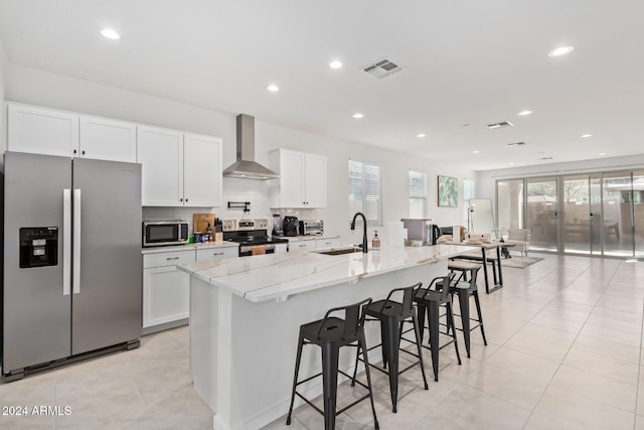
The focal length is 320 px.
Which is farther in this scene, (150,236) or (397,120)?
(397,120)

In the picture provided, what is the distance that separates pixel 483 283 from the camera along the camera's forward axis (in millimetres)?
5758

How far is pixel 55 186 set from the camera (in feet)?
8.89

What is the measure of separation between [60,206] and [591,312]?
601cm

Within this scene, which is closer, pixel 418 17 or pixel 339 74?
pixel 418 17

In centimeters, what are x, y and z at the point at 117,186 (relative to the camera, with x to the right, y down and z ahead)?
(-194, -27, 303)

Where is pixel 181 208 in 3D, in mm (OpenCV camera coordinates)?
(-1845, -79, 4203)

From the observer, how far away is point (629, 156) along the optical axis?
8.33m

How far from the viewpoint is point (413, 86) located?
3.63 m

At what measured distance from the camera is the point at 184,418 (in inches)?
81.7

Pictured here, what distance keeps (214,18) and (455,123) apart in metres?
4.06

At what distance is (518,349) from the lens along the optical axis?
3.04 m

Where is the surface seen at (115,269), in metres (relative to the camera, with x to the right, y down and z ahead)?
(-1.96, 0.51, 3.02)

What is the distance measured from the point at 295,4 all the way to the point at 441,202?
8.02 meters

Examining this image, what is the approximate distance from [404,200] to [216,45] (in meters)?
5.96

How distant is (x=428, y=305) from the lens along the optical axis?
100 inches

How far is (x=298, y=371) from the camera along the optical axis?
202 centimetres

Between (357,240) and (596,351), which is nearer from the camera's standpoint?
(596,351)

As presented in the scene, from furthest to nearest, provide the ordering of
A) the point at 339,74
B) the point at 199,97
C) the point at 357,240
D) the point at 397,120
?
the point at 357,240
the point at 397,120
the point at 199,97
the point at 339,74

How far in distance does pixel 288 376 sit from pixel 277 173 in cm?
329

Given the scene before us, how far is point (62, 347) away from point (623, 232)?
11.8 m

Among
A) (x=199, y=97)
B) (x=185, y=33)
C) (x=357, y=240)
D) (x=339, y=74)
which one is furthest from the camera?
(x=357, y=240)

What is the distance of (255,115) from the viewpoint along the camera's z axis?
4707 millimetres
